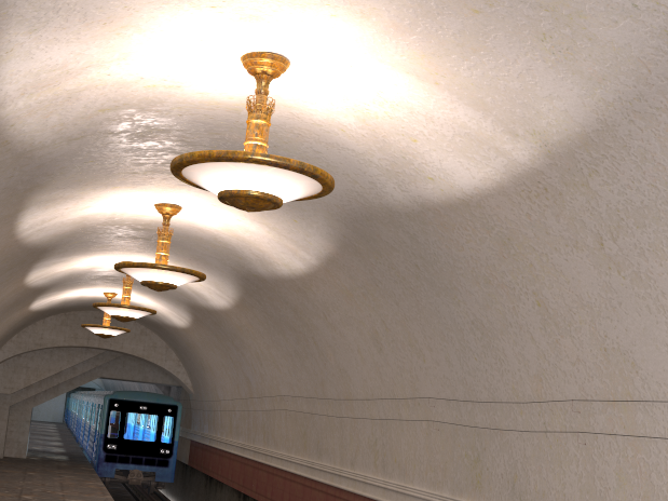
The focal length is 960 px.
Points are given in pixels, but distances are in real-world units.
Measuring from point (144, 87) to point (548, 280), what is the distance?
121 inches

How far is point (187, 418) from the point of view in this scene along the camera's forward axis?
26385 mm

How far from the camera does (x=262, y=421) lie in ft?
56.2

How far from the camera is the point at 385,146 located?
6.94 meters

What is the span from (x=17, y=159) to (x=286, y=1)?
2995 millimetres

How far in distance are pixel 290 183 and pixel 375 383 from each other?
5831 mm

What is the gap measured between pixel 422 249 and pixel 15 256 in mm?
5814

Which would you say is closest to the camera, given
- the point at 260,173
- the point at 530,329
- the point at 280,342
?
the point at 260,173

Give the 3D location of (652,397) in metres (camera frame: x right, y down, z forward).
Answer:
(2.04, 0.94, 6.15)

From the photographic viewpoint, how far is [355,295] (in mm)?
10322

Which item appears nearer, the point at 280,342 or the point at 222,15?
the point at 222,15

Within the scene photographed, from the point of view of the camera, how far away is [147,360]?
24.4 metres

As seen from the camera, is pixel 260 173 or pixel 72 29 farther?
pixel 260 173

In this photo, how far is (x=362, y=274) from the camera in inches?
383

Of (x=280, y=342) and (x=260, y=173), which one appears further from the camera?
(x=280, y=342)

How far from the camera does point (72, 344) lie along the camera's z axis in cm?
2388

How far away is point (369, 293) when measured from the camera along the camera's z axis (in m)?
9.92

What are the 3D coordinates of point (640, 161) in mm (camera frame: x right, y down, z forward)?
(1633, -471, 5207)

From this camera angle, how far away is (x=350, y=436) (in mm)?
12272

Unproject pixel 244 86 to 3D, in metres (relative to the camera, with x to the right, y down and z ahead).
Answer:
(-0.61, -1.10, 6.52)

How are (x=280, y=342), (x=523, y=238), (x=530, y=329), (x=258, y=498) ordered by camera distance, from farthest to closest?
(x=258, y=498), (x=280, y=342), (x=530, y=329), (x=523, y=238)

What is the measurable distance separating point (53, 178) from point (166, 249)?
2.26 meters

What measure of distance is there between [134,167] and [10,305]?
8.70m
